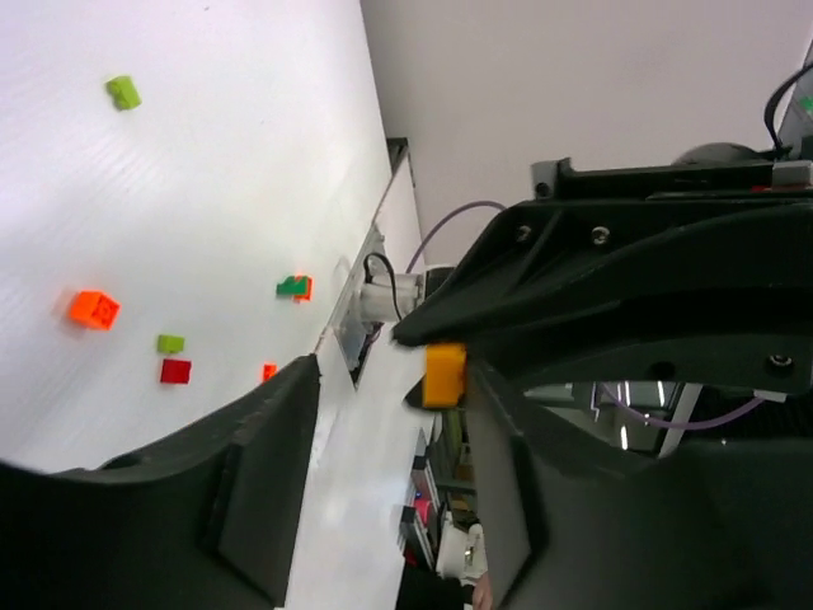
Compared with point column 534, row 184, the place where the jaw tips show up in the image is lower.
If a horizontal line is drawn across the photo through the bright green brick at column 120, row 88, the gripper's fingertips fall below it.
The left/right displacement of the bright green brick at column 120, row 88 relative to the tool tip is 155 millimeters to the left.
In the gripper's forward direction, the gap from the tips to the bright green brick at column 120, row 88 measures 190 millimeters.
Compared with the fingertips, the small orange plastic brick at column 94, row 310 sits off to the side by 158 millimeters to the left.
